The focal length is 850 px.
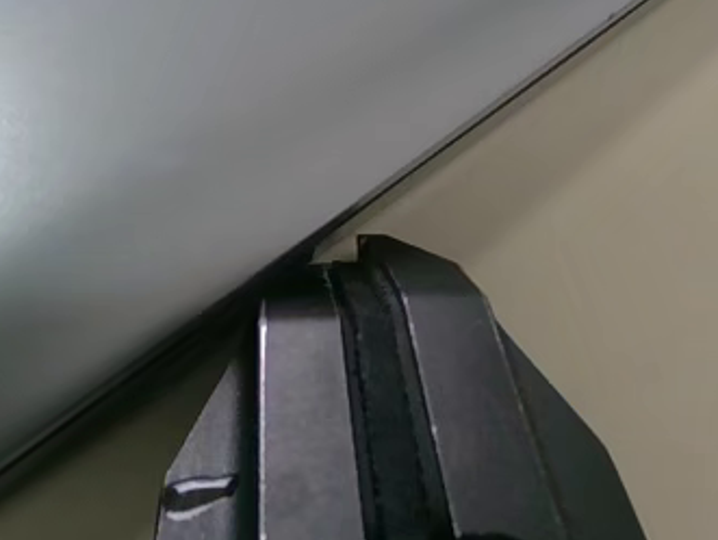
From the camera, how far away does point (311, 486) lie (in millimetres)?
62

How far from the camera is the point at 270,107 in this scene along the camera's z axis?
0.09 metres

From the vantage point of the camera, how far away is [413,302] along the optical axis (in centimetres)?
7.5

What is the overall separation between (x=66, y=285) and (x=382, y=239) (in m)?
0.03

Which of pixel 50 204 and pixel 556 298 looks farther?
pixel 556 298

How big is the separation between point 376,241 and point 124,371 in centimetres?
2.8

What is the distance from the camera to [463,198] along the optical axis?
111 mm

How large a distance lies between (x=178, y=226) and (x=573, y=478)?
0.04 meters

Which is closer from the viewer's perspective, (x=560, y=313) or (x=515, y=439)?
(x=515, y=439)

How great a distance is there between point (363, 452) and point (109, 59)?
0.158ft

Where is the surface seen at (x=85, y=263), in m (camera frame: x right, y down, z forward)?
(-0.025, -0.001, 0.078)

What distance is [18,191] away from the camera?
0.257 feet

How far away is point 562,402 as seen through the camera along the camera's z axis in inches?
2.75

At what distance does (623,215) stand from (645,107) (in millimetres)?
22

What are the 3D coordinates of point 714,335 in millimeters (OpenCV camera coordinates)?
(48, 9, 122)

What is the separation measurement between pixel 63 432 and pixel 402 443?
0.03 metres

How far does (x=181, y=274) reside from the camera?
0.08 metres

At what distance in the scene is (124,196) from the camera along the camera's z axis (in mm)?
81

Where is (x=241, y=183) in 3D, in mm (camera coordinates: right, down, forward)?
(-12, -9, 85)

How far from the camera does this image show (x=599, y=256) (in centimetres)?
11.9

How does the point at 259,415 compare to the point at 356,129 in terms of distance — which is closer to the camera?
the point at 259,415
